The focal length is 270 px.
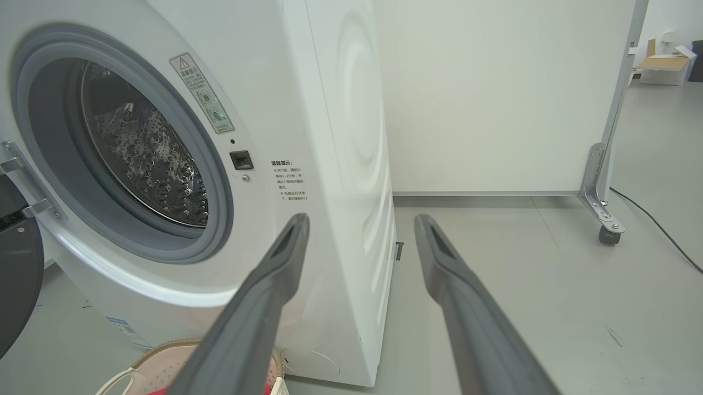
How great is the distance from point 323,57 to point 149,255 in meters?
0.419

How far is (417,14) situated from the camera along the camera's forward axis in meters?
0.720

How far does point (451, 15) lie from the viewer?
0.704 metres

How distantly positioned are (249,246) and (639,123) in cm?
225.5

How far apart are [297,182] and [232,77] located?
0.111 metres

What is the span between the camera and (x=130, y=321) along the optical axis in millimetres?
569

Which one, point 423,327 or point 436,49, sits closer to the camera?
point 423,327

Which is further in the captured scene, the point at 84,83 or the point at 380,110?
the point at 380,110

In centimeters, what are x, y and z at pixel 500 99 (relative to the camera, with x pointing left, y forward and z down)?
(-44.6, 77.8, -34.1)

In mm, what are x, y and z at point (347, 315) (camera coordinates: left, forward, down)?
(2, 392, 148)

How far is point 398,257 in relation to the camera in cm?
85.1

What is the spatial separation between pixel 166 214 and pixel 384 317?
515 mm

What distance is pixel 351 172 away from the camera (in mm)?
382

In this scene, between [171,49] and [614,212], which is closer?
[171,49]

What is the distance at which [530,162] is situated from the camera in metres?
0.845

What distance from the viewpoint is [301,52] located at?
0.233m

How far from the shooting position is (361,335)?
424 millimetres

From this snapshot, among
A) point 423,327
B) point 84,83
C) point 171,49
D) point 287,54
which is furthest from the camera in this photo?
point 423,327

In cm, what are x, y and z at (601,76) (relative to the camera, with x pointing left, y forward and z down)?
(-69.0, 69.3, -37.6)

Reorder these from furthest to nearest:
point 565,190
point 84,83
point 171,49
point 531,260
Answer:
point 565,190, point 531,260, point 84,83, point 171,49

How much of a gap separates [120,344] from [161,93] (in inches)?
29.84

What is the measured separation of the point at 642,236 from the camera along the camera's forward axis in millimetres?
746

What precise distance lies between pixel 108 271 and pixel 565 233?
3.863 ft
